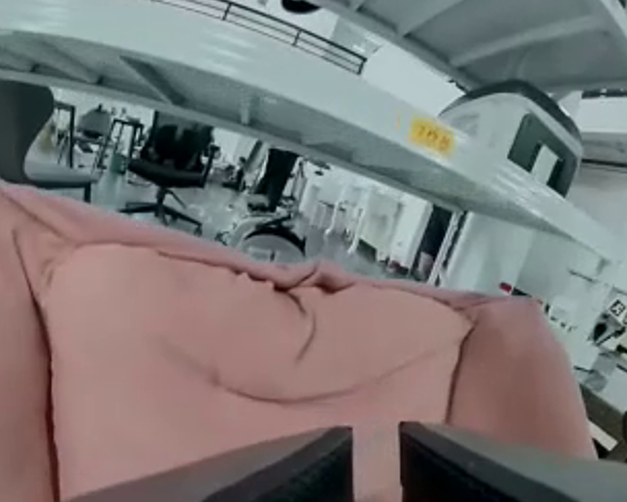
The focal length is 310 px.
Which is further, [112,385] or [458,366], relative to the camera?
[458,366]

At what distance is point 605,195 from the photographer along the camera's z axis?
285.3 centimetres

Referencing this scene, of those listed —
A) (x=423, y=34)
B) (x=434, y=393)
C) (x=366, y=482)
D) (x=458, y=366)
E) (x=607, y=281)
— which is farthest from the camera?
(x=423, y=34)

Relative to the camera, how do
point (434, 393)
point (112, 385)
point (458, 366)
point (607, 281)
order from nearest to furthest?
point (112, 385), point (434, 393), point (458, 366), point (607, 281)

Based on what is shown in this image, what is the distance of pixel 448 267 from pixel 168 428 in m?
1.045

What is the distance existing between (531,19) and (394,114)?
22.85 inches

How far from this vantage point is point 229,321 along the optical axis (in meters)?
0.209

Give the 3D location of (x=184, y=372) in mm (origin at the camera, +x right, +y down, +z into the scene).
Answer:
(-86, 78, 194)

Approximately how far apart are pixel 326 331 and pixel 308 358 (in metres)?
0.026

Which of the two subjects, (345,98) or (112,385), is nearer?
(112,385)

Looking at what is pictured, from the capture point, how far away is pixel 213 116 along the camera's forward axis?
78.3cm

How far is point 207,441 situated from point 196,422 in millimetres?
15

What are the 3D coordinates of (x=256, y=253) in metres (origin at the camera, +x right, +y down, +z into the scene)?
(-0.187, 0.006, 1.034)

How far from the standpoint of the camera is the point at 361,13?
0.773 metres

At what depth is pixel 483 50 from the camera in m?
0.704

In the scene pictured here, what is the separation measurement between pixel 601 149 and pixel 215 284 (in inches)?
179.76

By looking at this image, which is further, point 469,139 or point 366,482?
point 469,139

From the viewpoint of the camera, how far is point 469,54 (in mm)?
764

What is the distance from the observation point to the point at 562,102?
749 millimetres

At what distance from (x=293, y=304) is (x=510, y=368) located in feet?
0.795

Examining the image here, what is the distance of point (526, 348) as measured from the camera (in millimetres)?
284

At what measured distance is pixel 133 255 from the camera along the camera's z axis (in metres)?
0.208

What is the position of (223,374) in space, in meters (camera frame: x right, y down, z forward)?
(-0.062, 0.082, 0.202)
